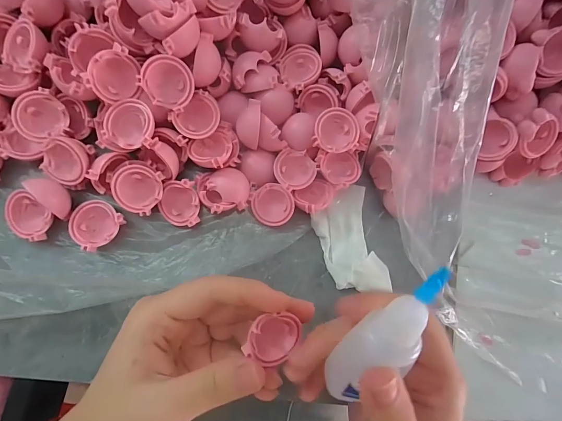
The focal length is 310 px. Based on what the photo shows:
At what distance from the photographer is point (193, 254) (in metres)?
0.216

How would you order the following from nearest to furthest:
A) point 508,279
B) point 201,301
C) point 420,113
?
point 201,301
point 420,113
point 508,279

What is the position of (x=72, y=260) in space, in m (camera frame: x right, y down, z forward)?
(-0.137, 0.033, 0.201)

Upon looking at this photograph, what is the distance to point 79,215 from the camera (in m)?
0.197

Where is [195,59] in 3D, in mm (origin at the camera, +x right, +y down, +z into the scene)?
(-53, -92, 192)

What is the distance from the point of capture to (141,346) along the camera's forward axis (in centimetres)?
15.1

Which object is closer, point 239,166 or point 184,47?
point 184,47

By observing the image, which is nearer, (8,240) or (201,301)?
(201,301)

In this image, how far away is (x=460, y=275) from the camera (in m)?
0.246

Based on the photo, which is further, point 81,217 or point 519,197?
point 519,197

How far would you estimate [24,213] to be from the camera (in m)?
0.197

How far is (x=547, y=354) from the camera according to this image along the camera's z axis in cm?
23.9

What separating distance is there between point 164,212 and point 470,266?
236 mm

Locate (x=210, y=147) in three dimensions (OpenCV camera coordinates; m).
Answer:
(-0.049, -0.043, 0.215)

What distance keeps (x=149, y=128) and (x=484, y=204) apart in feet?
0.837

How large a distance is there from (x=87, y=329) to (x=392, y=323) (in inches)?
7.52

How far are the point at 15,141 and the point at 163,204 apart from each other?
0.329 ft

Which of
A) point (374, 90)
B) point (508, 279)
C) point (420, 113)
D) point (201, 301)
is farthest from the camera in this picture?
point (508, 279)

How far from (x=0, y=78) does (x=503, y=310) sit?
38.4cm

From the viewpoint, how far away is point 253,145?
0.210 metres

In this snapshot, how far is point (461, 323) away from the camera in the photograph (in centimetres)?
24.0

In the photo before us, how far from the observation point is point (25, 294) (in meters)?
0.183

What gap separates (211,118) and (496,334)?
10.44 inches
